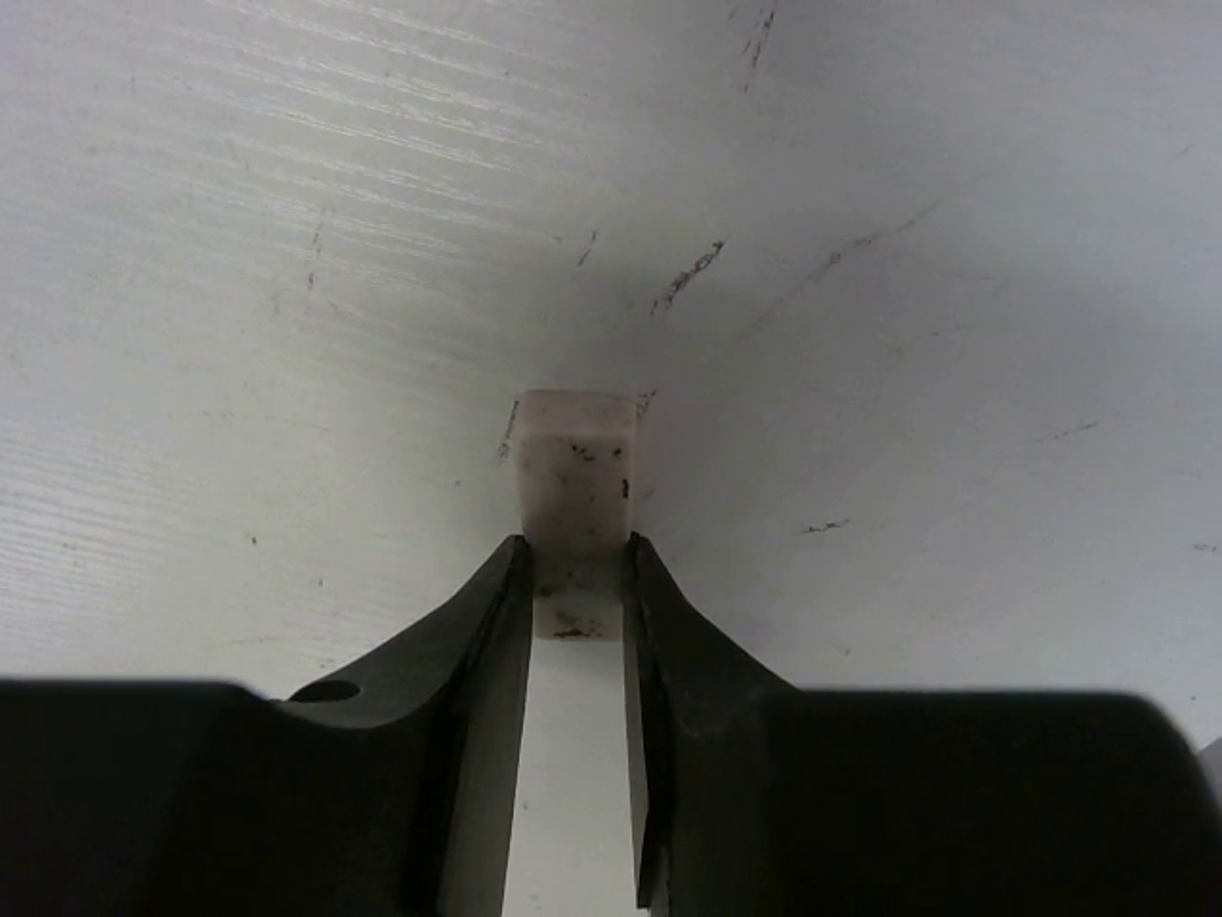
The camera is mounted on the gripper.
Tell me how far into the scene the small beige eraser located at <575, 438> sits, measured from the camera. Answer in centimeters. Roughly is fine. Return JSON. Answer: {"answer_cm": 13}
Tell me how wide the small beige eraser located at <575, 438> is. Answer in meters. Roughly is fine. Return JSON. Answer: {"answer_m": 0.02}
